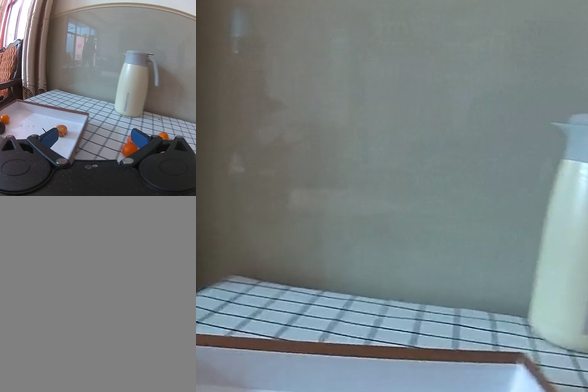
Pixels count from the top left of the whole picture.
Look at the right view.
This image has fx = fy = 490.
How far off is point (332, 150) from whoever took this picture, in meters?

Estimated at 0.699 meters.

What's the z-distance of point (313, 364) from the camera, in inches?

The depth is 14.9 inches.

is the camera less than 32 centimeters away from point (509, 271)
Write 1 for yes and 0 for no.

0

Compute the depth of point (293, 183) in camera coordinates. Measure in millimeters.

710 millimeters from the camera.

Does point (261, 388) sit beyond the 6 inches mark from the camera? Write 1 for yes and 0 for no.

1

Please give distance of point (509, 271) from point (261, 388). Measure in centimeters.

Best guess: 41.1 centimeters.

